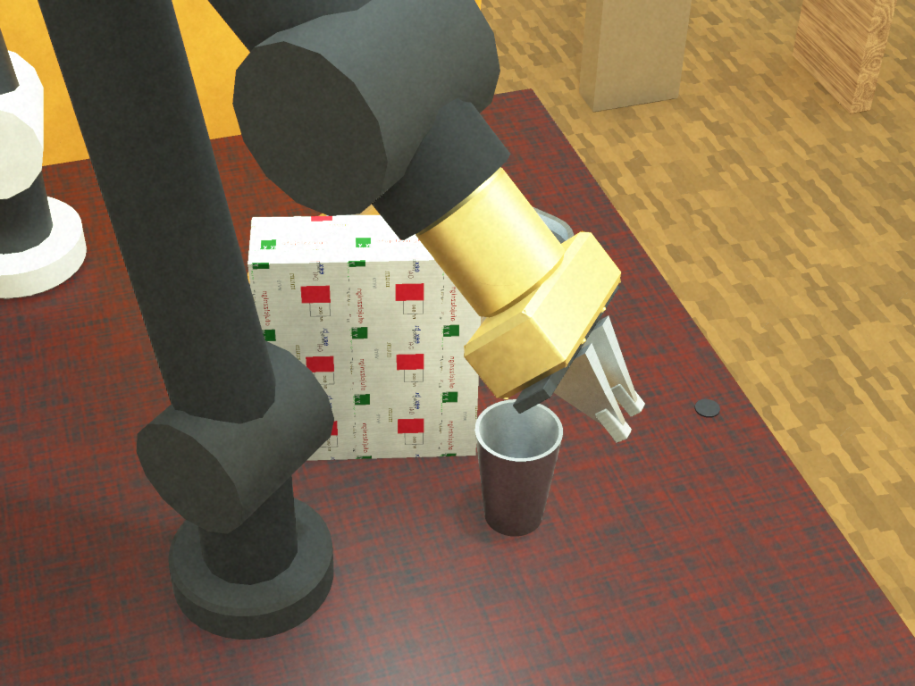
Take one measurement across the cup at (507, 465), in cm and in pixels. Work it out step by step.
Actual size ≈ 5.8 cm
Endpoints: (478, 458), (552, 476)
Apparent size = sqrt((552 - 478)^2 + (476 - 458)^2) = 76 px
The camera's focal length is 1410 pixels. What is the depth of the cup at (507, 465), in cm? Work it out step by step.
Distance from the camera = focal length * actual size / apparent size = 1410 * 5.8 / 76 = 107.6 cm
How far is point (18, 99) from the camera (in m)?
1.222
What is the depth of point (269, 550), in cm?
100.3
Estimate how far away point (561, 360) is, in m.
0.681
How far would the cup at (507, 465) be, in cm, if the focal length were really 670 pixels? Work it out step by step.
Distance from the camera = focal length * actual size / apparent size = 670 * 5.8 / 76 = 51.1 cm
